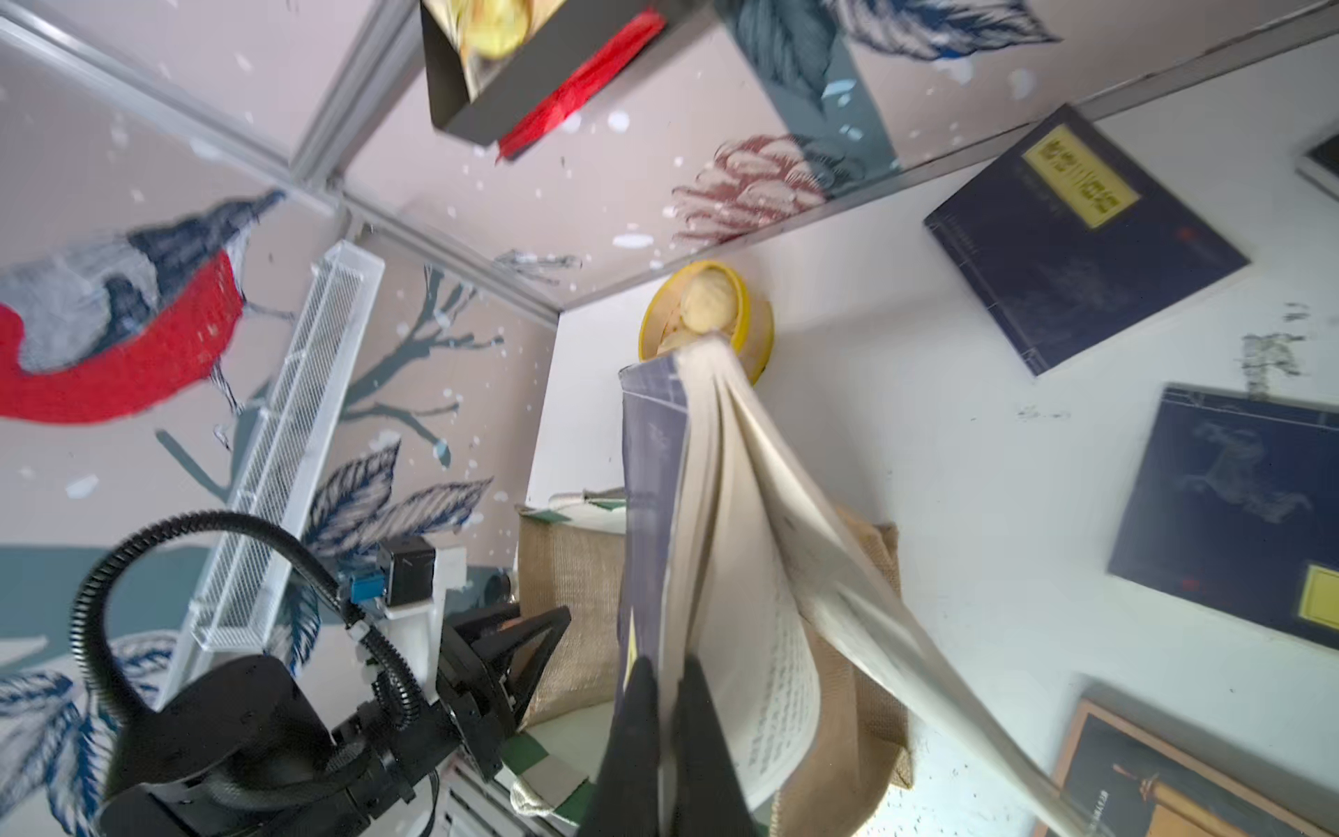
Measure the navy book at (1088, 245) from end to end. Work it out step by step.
Physical span ≈ 17.9 cm
Edges: (1016, 145), (1142, 319)
Span in the image = √((1142 − 1016)² + (319 − 145)²) = 215 px
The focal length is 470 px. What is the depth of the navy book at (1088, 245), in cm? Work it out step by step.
Depth = focal length × physical span ÷ span in the image = 470 × 17.9 ÷ 215 = 39.1 cm
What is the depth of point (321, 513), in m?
0.644
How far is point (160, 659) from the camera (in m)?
0.516
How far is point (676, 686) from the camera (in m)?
0.083
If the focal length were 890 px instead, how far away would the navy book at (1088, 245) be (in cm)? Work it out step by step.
Depth = focal length × physical span ÷ span in the image = 890 × 17.9 ÷ 215 = 74.1 cm
